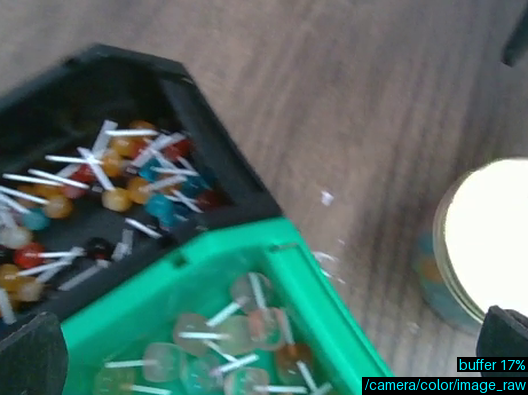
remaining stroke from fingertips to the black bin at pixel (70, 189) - 17.4cm
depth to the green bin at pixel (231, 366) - 23.8cm
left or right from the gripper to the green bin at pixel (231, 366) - Left
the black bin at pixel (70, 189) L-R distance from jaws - Left: 12.3cm
